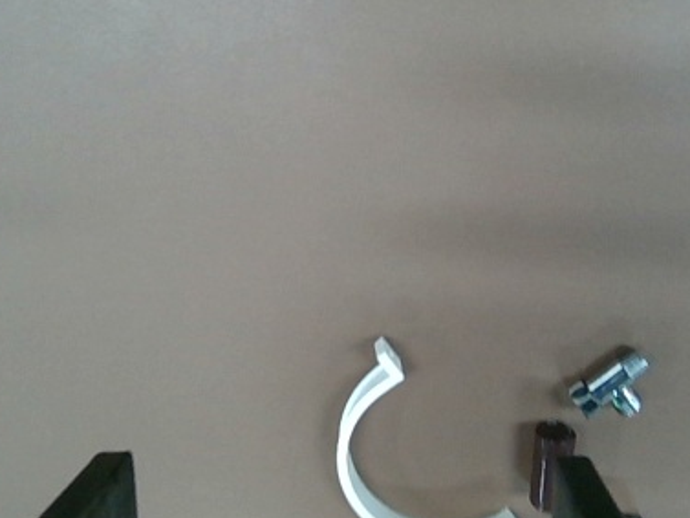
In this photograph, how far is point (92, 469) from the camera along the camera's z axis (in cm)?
14.5

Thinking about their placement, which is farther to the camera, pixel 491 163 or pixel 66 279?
pixel 66 279

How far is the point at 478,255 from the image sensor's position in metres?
0.49

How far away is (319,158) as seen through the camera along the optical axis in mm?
474

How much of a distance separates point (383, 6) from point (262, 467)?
0.35m

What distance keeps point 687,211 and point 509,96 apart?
14.8 centimetres

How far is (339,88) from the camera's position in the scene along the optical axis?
1.506 feet

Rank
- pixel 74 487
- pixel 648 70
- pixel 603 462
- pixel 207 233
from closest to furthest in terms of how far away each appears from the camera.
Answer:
pixel 74 487, pixel 648 70, pixel 207 233, pixel 603 462

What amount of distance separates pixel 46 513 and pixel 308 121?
14.33 inches

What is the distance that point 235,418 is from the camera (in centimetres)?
53.7

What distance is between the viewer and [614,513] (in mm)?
123

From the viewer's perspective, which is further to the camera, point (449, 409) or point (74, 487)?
point (449, 409)

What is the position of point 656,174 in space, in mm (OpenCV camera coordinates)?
(210, -57, 464)

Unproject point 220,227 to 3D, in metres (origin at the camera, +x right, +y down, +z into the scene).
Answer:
(-0.085, -0.022, 0.493)

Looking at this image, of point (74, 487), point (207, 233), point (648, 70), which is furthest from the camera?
point (207, 233)

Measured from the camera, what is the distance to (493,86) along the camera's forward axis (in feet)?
1.49

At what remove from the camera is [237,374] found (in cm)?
52.7

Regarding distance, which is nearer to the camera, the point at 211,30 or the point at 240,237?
the point at 211,30

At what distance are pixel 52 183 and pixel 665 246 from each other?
1.387ft

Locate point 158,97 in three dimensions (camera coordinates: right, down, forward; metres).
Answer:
(-0.122, -0.106, 0.468)

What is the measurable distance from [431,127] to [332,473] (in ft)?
0.89

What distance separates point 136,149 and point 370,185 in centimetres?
15.8

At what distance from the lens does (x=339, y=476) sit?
1.708 ft
